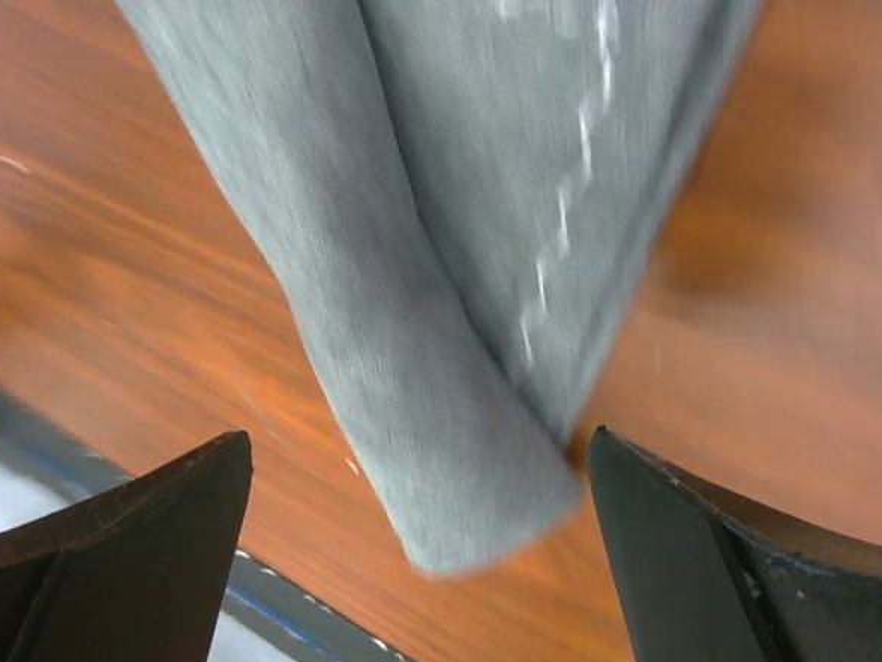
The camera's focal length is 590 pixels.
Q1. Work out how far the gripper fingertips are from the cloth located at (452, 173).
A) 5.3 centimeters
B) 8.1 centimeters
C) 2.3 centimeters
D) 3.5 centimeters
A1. B

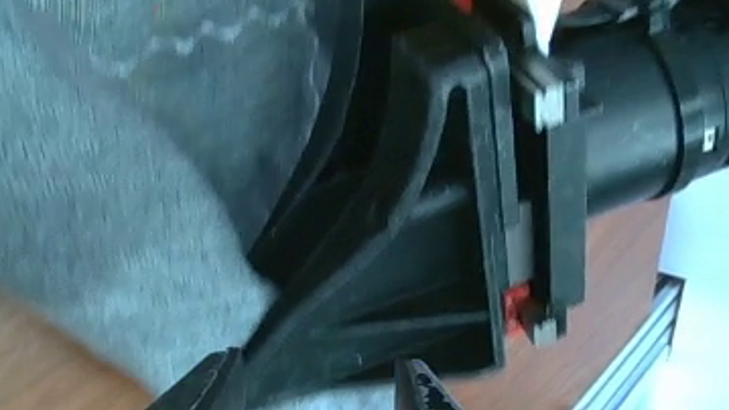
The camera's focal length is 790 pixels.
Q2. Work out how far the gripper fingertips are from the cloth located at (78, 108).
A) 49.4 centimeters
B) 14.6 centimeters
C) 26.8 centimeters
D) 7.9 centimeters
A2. D

